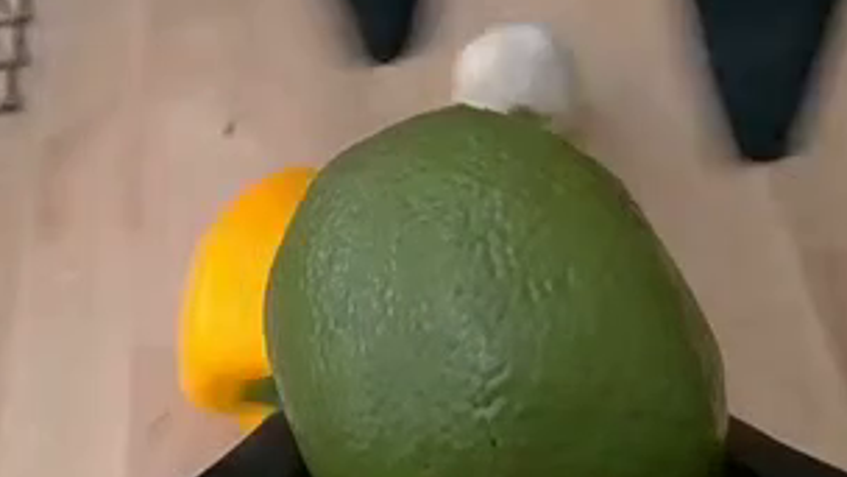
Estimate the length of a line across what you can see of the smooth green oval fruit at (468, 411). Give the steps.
Real span ≈ 4.0 cm
Edges: (312, 473), (704, 320)
Span in pixels = sqrt((704 - 312)^2 + (473 - 320)^2) = 421 px
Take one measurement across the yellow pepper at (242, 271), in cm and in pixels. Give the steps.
Real span ≈ 6.7 cm
Edges: (217, 411), (258, 183)
Span in pixels = sqrt((258 - 217)^2 + (411 - 183)^2) = 232 px
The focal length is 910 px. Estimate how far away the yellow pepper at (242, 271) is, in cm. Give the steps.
Distance from the camera = focal length * real span / span in pixels = 910 * 6.7 / 232 = 26.3 cm
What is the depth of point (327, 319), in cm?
8.6
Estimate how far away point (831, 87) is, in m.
0.346
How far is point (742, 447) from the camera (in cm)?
9.2
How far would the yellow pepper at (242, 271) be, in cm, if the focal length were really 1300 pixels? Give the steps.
Distance from the camera = focal length * real span / span in pixels = 1300 * 6.7 / 232 = 37.5 cm
